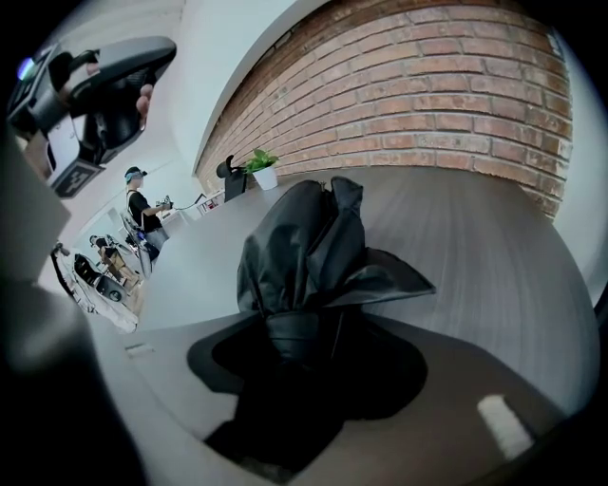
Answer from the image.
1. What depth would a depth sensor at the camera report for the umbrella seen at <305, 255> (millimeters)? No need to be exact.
88
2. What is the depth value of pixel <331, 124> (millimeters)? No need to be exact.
481
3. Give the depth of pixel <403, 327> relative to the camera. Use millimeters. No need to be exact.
63
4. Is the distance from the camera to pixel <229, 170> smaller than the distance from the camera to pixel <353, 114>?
No
